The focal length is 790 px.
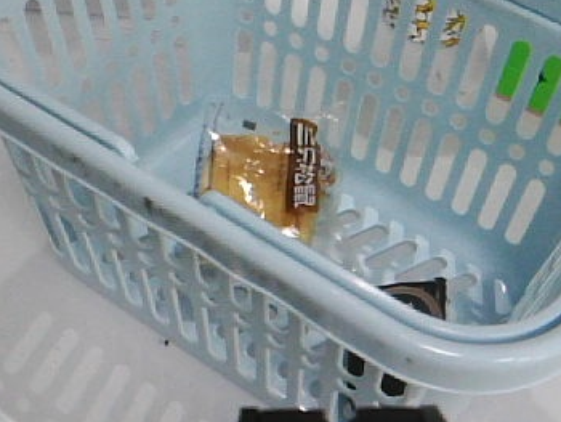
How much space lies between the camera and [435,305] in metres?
0.425

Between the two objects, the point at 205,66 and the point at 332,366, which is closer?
the point at 332,366

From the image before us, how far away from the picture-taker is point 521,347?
0.251 meters

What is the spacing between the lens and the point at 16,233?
0.500 meters

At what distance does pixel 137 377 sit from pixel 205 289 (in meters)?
0.110

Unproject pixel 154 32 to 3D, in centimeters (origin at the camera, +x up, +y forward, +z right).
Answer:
(10.5, 48.0, -7.4)

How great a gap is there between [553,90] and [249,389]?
0.224 metres

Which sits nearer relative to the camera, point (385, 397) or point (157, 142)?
point (385, 397)

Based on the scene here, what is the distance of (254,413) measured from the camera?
0.366ft

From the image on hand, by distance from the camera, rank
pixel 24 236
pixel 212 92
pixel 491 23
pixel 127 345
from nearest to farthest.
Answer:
pixel 491 23, pixel 127 345, pixel 24 236, pixel 212 92

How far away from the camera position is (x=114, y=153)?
298 mm

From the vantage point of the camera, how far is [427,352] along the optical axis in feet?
0.821

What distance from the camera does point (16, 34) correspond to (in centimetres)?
38.6

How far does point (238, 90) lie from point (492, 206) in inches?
7.50

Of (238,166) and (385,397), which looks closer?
(385,397)

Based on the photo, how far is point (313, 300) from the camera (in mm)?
265

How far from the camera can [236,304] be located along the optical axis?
1.141 feet

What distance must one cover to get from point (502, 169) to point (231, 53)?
0.190 meters

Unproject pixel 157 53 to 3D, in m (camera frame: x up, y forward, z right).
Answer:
(0.095, 0.490, -0.074)

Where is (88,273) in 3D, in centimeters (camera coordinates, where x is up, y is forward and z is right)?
(-3.5, 45.1, -10.8)

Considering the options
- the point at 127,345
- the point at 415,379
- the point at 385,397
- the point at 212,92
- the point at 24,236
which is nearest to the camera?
the point at 415,379

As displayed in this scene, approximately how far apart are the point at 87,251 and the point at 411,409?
13.06 inches

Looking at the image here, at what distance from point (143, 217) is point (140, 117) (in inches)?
8.65
